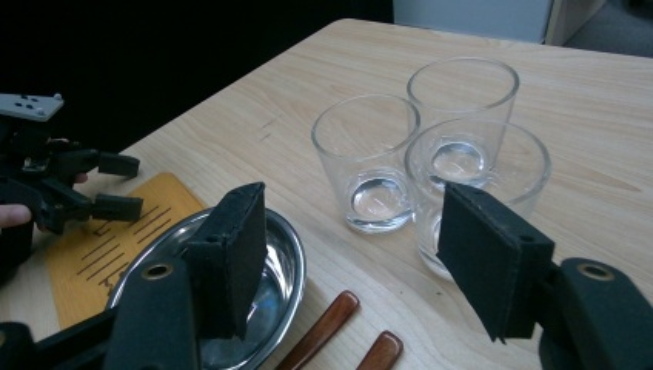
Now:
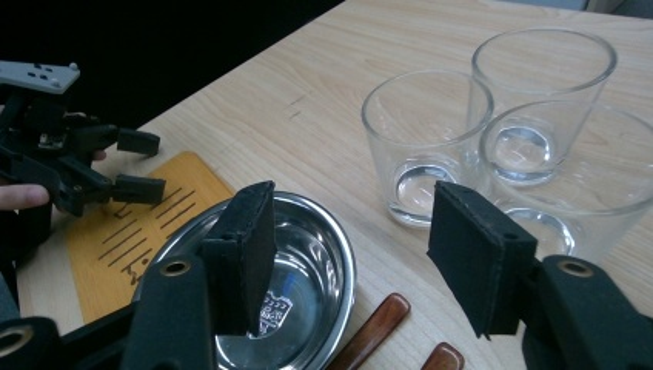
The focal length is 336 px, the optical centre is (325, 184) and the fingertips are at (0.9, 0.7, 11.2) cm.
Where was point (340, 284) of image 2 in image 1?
[292, 285]
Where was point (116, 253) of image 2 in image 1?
[94, 268]
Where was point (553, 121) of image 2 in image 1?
[483, 135]
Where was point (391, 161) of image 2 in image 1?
[345, 175]
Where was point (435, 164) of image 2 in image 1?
[385, 176]
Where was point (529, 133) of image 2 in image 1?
[467, 147]
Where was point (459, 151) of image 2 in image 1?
[403, 164]
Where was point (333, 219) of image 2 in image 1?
[291, 228]
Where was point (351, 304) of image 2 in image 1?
[299, 301]
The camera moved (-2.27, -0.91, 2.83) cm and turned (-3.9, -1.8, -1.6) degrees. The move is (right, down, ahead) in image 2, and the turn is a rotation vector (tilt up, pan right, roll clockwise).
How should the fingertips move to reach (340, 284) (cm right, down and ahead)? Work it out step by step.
Same point in image 1: (292, 285)
Lens distortion: small
Without the rotation = (292, 285) rotated by (3.9, 1.8, 1.6) degrees = (301, 260)
Disparity in x = 301 − 340 = -39 px
Pixels from centre = 301 − 325 = -24 px
Depth = (focal length × move right − pixels from centre × move ahead) ÷ disparity = (336 × (-2.27) − (-24) × 2.83) ÷ (-39) = (-762.72 − (-67.92)) ÷ (-39) = -694.8 ÷ (-39) = 17.8 cm
Right of the camera = (x − centre x) × depth ÷ focal length = (340 − 325) × 17.8 ÷ 336 = 0.8 cm
Down from the camera = (y − centre y) × depth ÷ focal length = (284 − 184) × 17.8 ÷ 336 = 5.3 cm
From the fingertips = (right, down, depth) − fingertips = (0.8, 5.3, 17.8) − (0.9, 0.7, 11.2) = (-0.1, 4.6, 6.6) cm
Would the fingertips close on that exact spot? no
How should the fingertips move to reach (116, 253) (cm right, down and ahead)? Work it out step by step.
Same point in image 1: (94, 268)
Lens distortion: small
Without the rotation = (94, 268) rotated by (3.9, 1.8, 1.6) degrees = (110, 237)
Disparity in y = 237 − 253 = -16 px
Pixels from centre = 237 − 184 = 53 px
Depth = (focal length × move down − pixels from centre × move ahead) ÷ disparity = (336 × (-0.91) − 53 × 2.83) ÷ (-16) = (-305.76 − 149.99) ÷ (-16) = -455.75 ÷ (-16) = 28.5 cm
Right of the camera ≈ -17.9 cm
Down from the camera ≈ 5.9 cm
From the fingertips = (right, down, depth) − fingertips = (-17.9, 5.9, 28.5) − (0.9, 0.7, 11.2) = (-18.8, 5.2, 17.3) cm
Would the fingertips close on that exact spot? no
